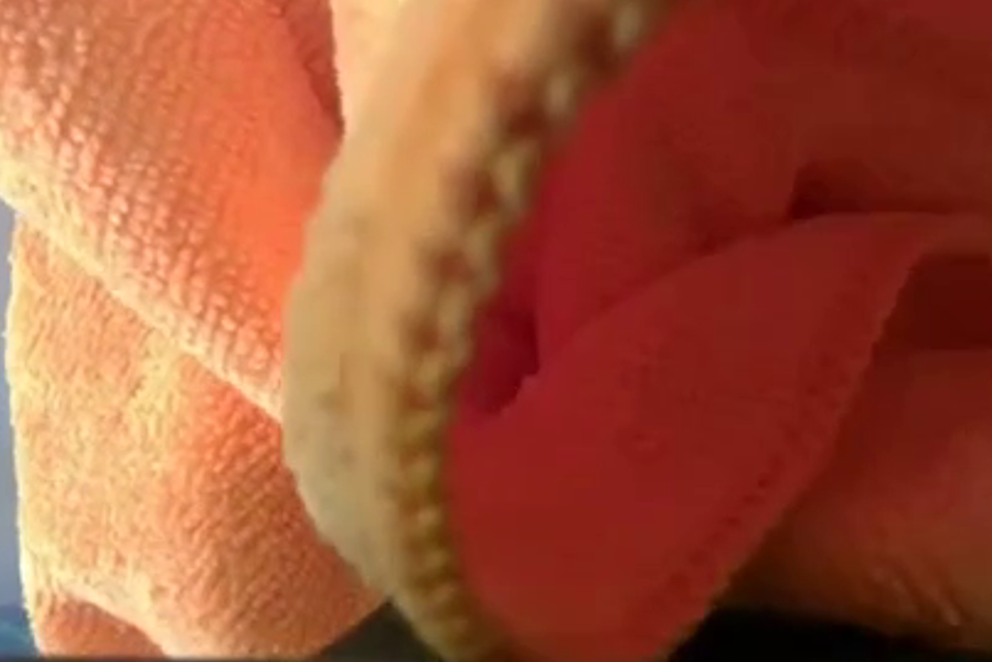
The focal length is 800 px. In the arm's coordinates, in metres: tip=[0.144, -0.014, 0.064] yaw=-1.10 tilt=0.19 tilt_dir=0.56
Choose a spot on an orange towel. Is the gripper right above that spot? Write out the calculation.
Orange towel: at (764, 360)
Spot straight below the gripper: (596, 505)
Offset right in the image ≈ 0.014 m
Offset up in the image ≈ 0.025 m
Image right, in the arm's axes = (cos(yaw), sin(yaw)) = (cos(-1.10), sin(-1.10)) = (0.454, -0.891)
Image up, in the arm's axes = (-sin(yaw), cos(yaw)) = (0.891, 0.454)
Move = offset right * image right + offset up * image up = 0.014 * (0.454, -0.891) + 0.025 * (0.891, 0.454) = (0.029, -0.001) m
Goal = tip + move = (0.144, -0.014) + (0.029, -0.001) = (0.173, -0.015) m
Distance to move = sqrt(0.029^2 + (-0.001)^2) = 0.029 m
Lined up (within 0.02 m)? 0.029 >= 0.02, so no
